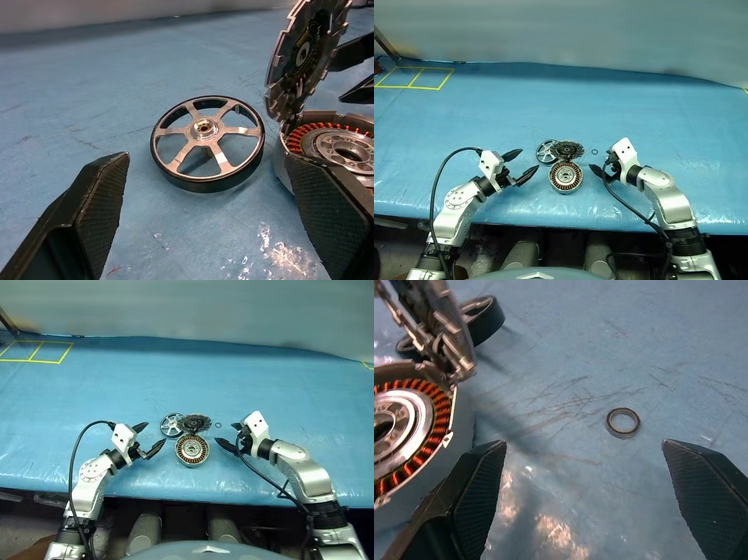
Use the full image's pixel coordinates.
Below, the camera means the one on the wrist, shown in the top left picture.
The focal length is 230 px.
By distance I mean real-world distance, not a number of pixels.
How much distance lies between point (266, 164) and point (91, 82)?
0.762 ft

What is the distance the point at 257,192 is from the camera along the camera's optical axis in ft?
0.53

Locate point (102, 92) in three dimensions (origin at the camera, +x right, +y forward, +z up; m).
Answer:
(-0.101, 0.268, 0.058)

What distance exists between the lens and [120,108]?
240 millimetres

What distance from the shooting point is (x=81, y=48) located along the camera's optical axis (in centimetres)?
39.2

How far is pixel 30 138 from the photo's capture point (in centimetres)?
19.8

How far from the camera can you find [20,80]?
28.9 centimetres

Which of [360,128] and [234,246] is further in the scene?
[360,128]

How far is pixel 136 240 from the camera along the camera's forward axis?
0.13m

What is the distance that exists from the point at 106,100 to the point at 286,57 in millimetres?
191

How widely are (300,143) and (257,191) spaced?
47mm

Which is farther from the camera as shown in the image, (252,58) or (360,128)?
(252,58)

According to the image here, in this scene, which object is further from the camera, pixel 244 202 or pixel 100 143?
pixel 100 143

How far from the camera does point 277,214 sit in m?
0.15

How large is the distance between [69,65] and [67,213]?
33.1 cm

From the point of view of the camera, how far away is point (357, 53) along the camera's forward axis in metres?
0.23

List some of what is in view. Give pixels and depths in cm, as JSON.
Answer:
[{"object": "rotor", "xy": [207, 143], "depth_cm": 16.2}]

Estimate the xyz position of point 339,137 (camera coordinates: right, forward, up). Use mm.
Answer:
(111, 165, 2)
